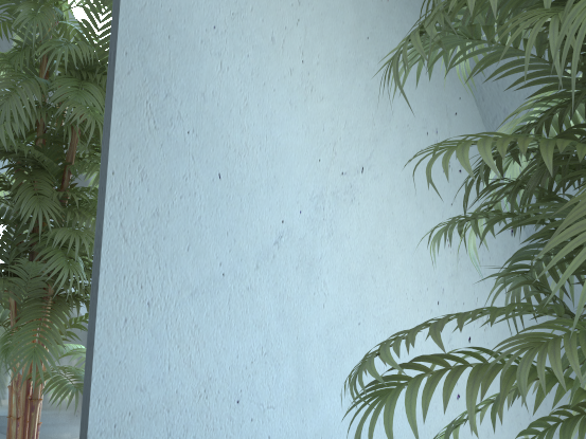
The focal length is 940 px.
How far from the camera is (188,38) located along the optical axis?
6.87 feet

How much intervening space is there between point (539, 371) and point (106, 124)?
1.17 meters

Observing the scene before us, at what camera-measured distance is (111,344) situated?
76.7 inches

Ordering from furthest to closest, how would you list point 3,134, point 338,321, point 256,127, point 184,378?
1. point 338,321
2. point 256,127
3. point 184,378
4. point 3,134

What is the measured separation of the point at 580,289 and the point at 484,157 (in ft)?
6.07

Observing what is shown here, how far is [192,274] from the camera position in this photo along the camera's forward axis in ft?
6.85

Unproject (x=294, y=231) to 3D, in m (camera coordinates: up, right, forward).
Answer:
(-0.03, 0.00, 2.28)

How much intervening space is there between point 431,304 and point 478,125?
0.56 meters

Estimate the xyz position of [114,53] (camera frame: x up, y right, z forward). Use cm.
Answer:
(35, -38, 198)

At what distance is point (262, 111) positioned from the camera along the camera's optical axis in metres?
2.23

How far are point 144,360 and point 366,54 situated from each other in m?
1.00

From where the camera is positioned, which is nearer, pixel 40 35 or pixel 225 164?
pixel 40 35

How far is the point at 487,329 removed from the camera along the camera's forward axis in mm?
2765

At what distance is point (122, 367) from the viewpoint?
6.45 feet

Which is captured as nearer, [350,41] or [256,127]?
[256,127]

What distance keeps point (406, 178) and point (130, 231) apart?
2.86ft

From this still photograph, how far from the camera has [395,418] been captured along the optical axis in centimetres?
250

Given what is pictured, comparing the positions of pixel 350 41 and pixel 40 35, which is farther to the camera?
pixel 350 41

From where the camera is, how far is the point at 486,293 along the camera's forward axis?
2.77m

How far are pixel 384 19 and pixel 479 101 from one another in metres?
0.42

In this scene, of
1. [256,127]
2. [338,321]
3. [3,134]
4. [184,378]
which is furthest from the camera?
[338,321]

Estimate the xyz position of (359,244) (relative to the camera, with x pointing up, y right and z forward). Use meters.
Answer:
(-0.07, 0.17, 2.43)

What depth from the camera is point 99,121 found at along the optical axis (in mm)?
1960
